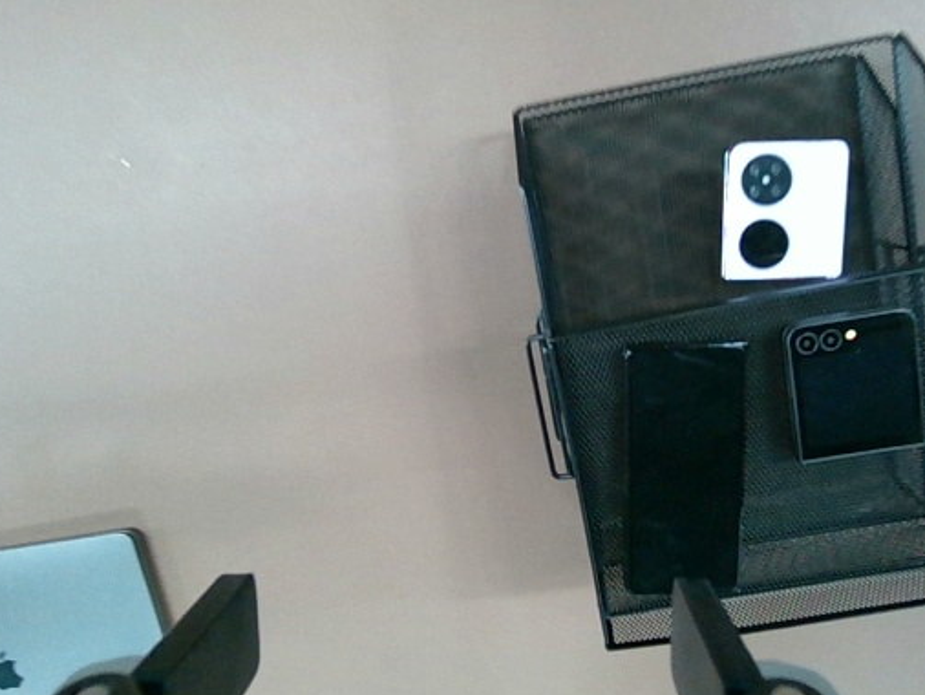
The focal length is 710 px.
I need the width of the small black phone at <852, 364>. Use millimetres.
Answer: 71 mm
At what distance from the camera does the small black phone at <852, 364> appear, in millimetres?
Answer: 398 mm
